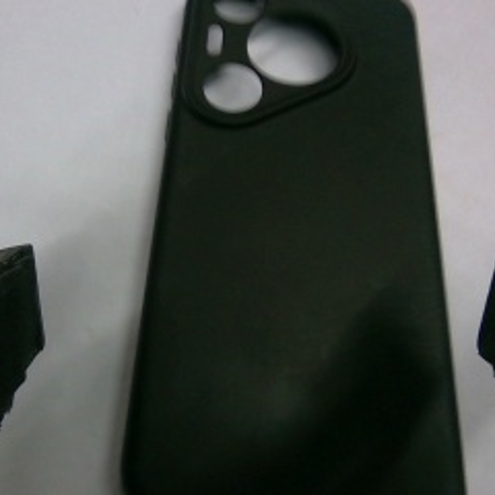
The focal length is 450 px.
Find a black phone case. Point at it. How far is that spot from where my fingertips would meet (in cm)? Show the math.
Where the fingertips would meet: pixel (256, 277), depth ~ 11.4 cm
Black phone case: pixel (293, 397), depth ~ 9.1 cm
Ahead = object depth - fingertip depth = 9.1 - 11.4 = -2.3 cm
Right of the fingertips ~ 0.6 cm
Down from the fingertips ~ 2.3 cm
Distance = sqrt(ahead**2 + right**2 + down**2) = sqrt((-2.3)**2 + 0.6**2 + 2.3**2) = 3.3 cm
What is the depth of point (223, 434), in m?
0.088
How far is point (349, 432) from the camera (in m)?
0.090
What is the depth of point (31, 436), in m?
0.104
